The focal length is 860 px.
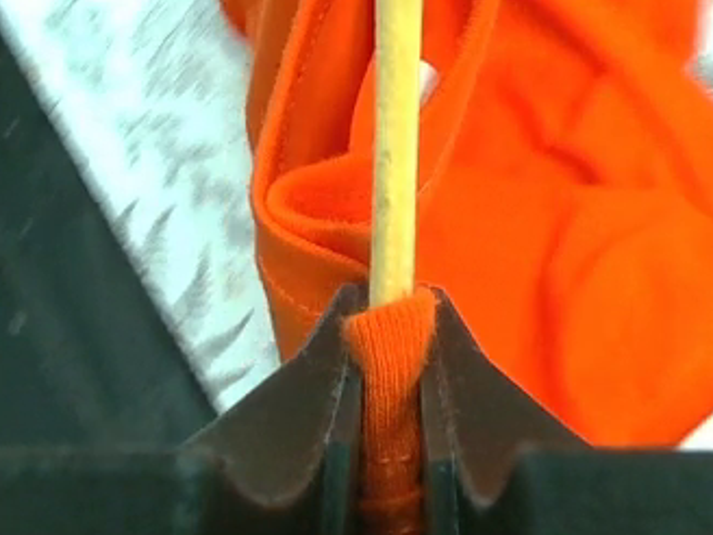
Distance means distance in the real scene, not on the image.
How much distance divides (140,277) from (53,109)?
0.11 metres

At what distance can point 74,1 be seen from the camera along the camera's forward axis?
494 mm

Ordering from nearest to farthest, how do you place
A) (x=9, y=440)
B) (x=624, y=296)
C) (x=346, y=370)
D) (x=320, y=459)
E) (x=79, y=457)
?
(x=79, y=457) → (x=320, y=459) → (x=346, y=370) → (x=624, y=296) → (x=9, y=440)

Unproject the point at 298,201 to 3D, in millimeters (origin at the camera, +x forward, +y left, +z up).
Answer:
(161, 11, 13)

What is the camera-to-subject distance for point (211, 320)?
1.469 feet

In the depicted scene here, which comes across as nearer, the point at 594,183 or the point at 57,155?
the point at 594,183

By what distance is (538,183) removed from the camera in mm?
437

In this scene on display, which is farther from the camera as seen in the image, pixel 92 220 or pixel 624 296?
pixel 92 220

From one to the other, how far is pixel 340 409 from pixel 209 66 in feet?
1.36

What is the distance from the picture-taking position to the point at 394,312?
0.11 m

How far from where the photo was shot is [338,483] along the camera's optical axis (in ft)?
0.22

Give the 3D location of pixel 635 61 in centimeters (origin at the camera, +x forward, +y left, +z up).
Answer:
(42.9, -14.5, 10.7)

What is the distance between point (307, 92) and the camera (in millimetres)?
172

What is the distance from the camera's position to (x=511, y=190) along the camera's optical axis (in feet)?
1.44

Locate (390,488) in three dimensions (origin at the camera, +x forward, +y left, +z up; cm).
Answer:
(9.9, -0.4, -2.5)

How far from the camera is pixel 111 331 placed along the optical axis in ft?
1.48

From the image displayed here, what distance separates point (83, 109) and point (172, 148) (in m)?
0.06

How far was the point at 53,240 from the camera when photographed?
0.47 m

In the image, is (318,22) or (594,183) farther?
(594,183)

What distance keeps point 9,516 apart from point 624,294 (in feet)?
1.32

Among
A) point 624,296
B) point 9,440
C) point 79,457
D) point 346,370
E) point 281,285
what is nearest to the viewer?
point 79,457

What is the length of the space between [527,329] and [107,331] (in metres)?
0.21

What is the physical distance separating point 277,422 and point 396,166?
39 millimetres
